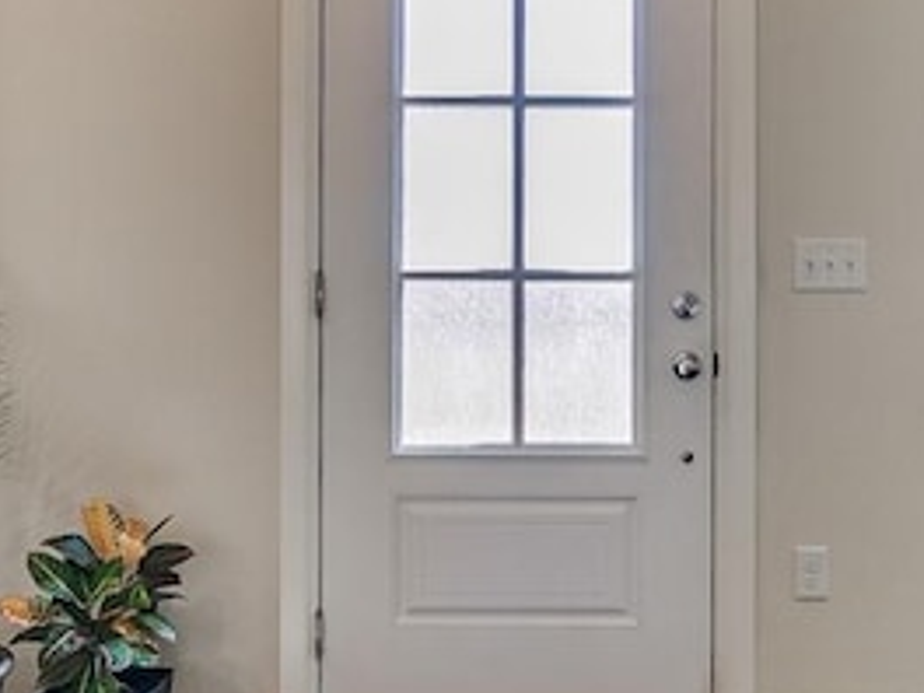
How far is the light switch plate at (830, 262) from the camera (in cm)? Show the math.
Edge pixels: (793, 266), (868, 266)
Real size ≈ 17.3 cm
Size in pixels = 868 − 793 = 75 px
Focal length ≈ 1190 px
Distance from the camera = focal length × real size ÷ size in pixels = 1190 × 17.3 ÷ 75 = 274.5 cm
